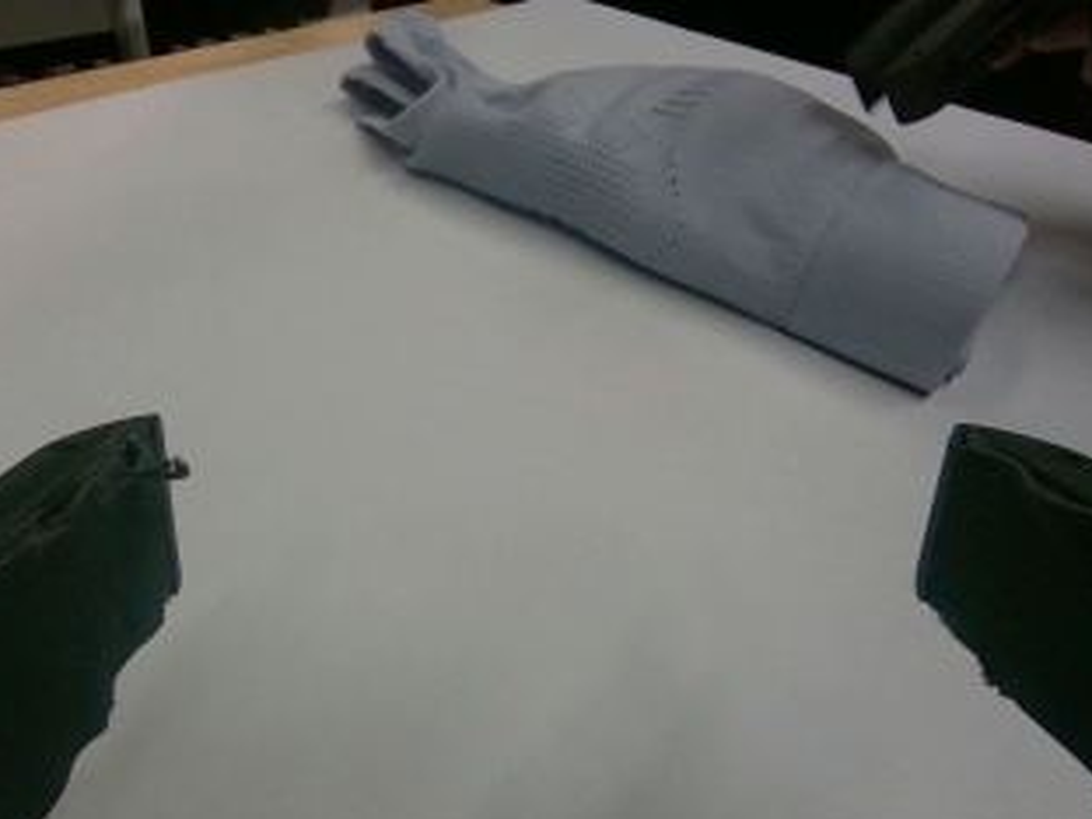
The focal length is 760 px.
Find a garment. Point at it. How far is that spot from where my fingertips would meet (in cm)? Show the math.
Where the fingertips would meet: pixel (541, 471), depth: about 11.4 cm
Garment: pixel (715, 194), depth: about 29.3 cm
Forward = object depth - fingertip depth = 29.3 - 11.4 = 17.9 cm
Right of the fingertips: about 8.3 cm
Down from the fingertips: about -9.5 cm
Distance = sqrt(forward^2 + right^2 + down^2) = sqrt(17.9^2 + 8.3^2 + (-9.5)^2) = 21.9 cm
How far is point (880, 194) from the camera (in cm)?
27.4
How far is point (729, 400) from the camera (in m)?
0.253
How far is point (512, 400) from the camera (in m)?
0.243
